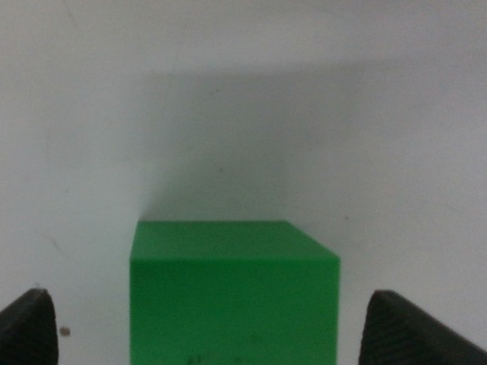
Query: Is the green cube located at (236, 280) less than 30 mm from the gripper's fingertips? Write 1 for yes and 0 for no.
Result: 1
